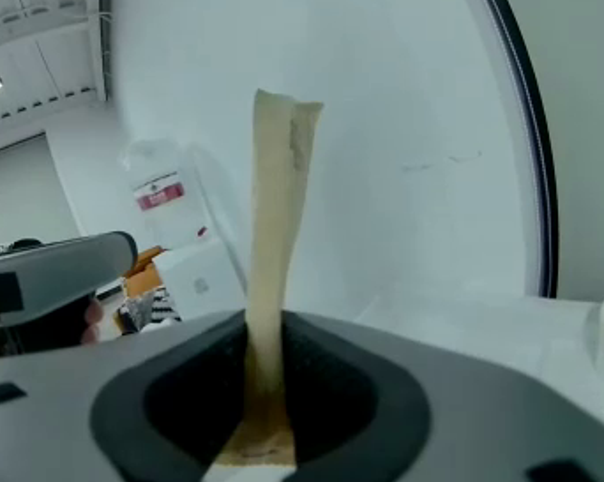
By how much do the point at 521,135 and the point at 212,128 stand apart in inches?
30.40

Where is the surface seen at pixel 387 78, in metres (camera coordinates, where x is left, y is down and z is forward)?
(-0.117, -0.207, 0.299)

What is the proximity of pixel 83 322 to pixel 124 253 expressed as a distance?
2.50 inches

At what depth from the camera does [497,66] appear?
8.10 inches

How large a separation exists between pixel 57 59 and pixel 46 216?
194.6 centimetres

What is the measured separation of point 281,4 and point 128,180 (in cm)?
87.3

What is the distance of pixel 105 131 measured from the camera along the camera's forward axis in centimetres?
272.1

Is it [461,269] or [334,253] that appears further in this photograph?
[334,253]

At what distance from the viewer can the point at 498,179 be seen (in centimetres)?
26.6

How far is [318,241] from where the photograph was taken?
59.8 centimetres

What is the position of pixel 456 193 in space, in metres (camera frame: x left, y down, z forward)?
(-0.199, -0.054, 0.315)

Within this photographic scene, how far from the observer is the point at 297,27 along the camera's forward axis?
1.140 feet

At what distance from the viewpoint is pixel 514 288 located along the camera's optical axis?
311 millimetres

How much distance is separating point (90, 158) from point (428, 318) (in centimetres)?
382.2

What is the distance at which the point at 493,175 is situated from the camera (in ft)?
0.88

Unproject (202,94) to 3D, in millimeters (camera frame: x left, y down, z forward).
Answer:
(309, -443, 701)

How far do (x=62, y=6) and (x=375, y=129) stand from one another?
2573 mm

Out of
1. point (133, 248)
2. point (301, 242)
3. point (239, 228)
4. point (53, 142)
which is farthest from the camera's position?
point (53, 142)

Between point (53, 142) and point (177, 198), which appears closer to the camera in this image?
point (177, 198)

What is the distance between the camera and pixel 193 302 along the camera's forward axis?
99.3 centimetres

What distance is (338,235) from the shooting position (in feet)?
1.77

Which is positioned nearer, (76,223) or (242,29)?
(242,29)

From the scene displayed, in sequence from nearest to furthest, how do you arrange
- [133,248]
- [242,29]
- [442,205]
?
[133,248] → [442,205] → [242,29]
